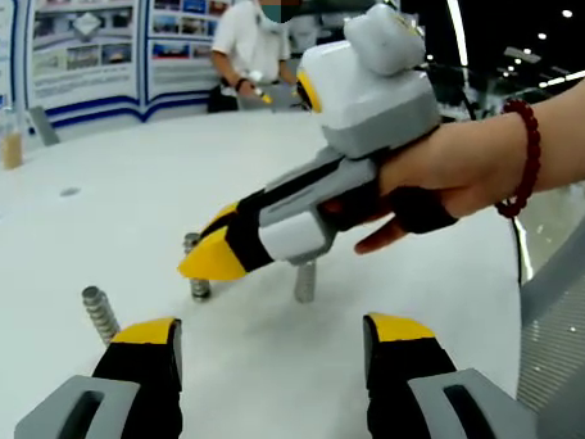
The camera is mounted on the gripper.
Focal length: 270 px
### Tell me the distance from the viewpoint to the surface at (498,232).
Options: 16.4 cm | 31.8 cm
31.8 cm

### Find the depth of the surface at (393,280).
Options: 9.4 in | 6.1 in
9.4 in

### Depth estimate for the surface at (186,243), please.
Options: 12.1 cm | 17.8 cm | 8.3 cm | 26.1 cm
17.8 cm

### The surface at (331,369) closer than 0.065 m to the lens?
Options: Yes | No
No

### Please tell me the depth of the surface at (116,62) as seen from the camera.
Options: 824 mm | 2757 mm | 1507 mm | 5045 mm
1507 mm

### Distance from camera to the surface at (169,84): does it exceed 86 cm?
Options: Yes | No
Yes

